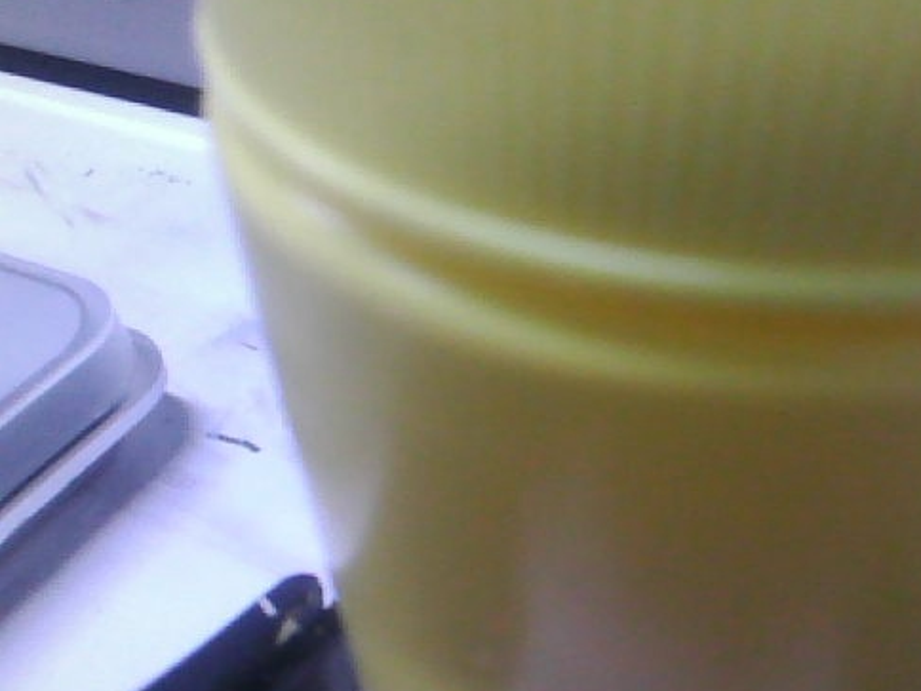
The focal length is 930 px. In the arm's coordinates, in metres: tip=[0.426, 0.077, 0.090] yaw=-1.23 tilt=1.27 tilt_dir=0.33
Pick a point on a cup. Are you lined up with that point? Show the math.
Cup: at (735, 299)
Going straight down, the gripper lands at: (625, 634)
Offset right in the image ≈ 0.012 m
Offset up in the image ≈ 0.019 m
Image right, in the arm's axes = (cos(yaw), sin(yaw)) = (cos(-1.23), sin(-1.23)) = (0.334, -0.942)
Image up, in the arm's axes = (-sin(yaw), cos(yaw)) = (0.942, 0.334)
Move = offset right × image right + offset up × image up = 0.012 × (0.334, -0.942) + 0.019 × (0.942, 0.334) = (0.022, -0.005) m
Target = tip + move = (0.426, 0.077) + (0.022, -0.005) = (0.448, 0.072) m
Distance to move = √(0.022² + (-0.005)²) = 0.023 m
Lined up (within 0.02 m)? 0.023 ≥ 0.02, so no
